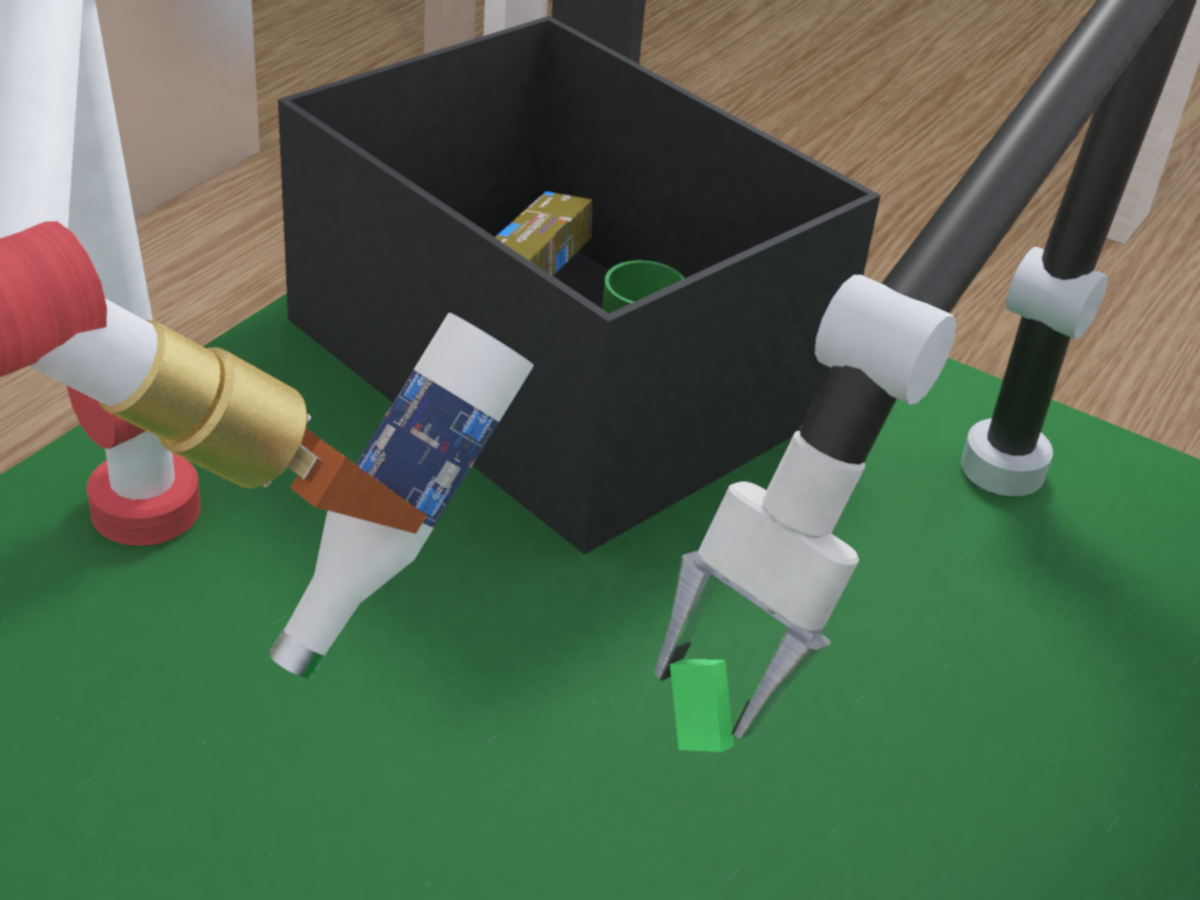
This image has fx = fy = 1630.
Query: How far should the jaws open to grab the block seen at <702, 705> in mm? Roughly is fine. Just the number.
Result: 34
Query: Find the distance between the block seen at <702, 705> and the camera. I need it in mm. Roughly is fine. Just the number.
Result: 998
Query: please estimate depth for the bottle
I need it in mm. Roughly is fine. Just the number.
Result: 956
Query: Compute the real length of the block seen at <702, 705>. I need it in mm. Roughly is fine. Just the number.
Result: 56
